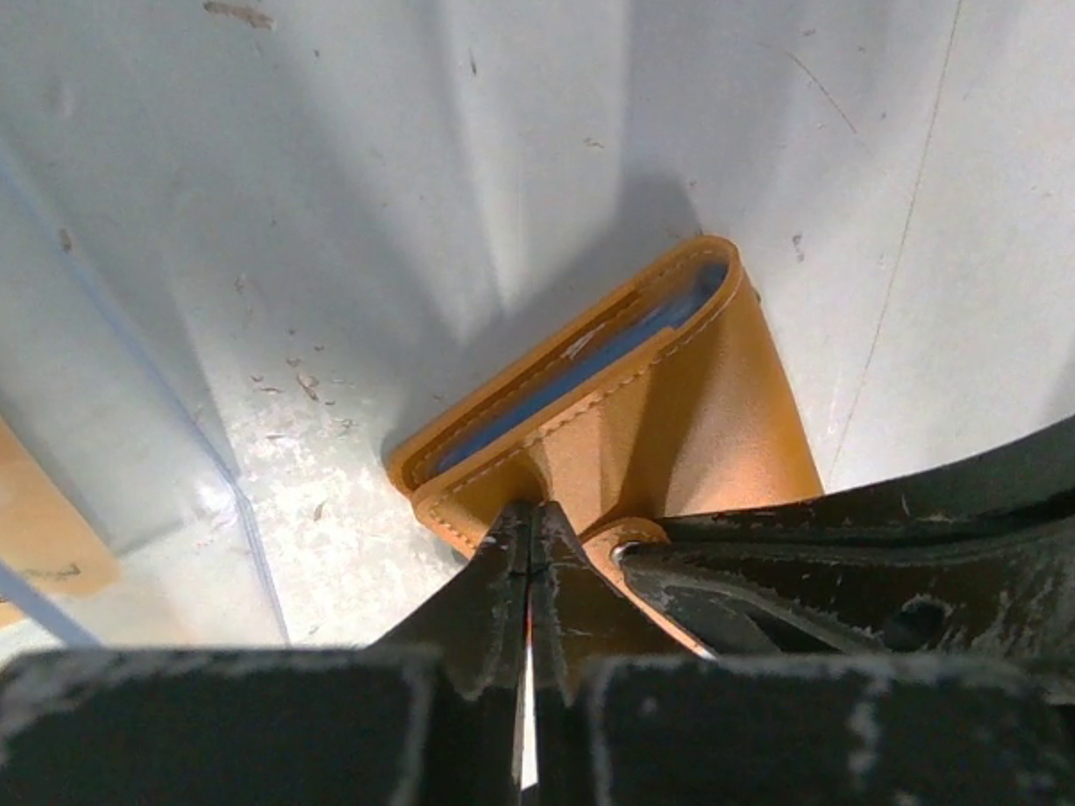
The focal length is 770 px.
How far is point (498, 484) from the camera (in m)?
0.14
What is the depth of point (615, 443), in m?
0.15
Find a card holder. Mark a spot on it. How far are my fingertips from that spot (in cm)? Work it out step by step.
Where the fingertips would meet: at (530, 520), depth ≈ 14.9 cm
Card holder: at (635, 425), depth ≈ 14.6 cm
Ahead = object depth - fingertip depth = 14.6 - 14.9 = -0.3 cm
Right of the fingertips ≈ 2.0 cm
Down from the fingertips ≈ -1.8 cm
Total distance = sqrt(ahead^2 + right^2 + down^2) = sqrt((-0.3)^2 + 2.0^2 + (-1.8)^2) = 2.7 cm
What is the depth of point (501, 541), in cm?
11.9
